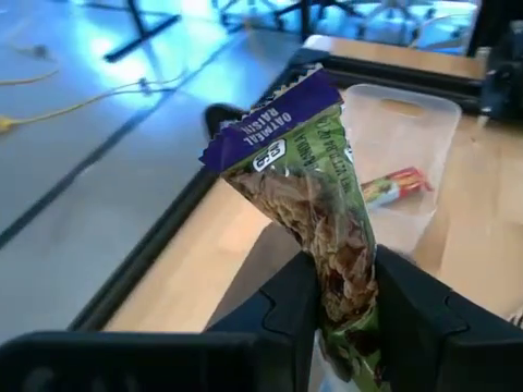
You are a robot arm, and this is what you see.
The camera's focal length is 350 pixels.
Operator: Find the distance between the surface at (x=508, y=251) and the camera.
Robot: It's about 34.8 centimeters away.
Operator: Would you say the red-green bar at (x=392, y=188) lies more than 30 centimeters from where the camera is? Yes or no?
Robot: yes
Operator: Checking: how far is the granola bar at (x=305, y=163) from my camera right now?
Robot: 9.1 centimeters, roughly.
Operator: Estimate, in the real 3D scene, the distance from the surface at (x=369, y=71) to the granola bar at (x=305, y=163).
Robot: Roughly 54.6 centimeters in a straight line.
